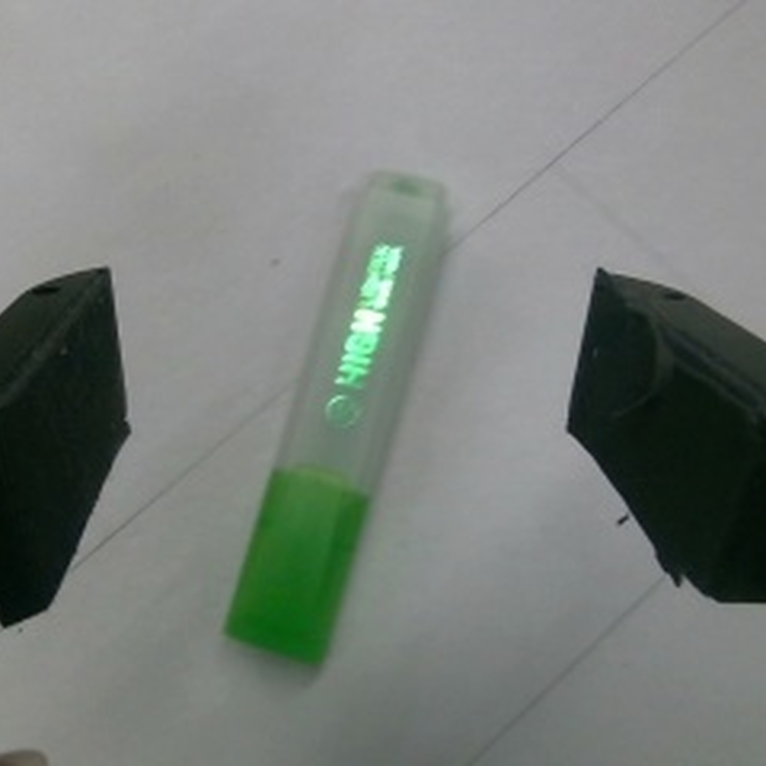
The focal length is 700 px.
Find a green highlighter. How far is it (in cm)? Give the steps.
Position in the image: (365, 336)
Endpoints: (272, 648), (415, 181)
Apparent size = sqrt((415 - 272)^2 + (648 - 181)^2) = 488 px
Actual size: about 11.8 cm
Distance = focal length * actual size / apparent size = 700 * 11.8 / 488 = 16.9 cm
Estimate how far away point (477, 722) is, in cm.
15.5
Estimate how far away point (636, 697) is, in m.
0.153
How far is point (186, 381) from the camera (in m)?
0.182
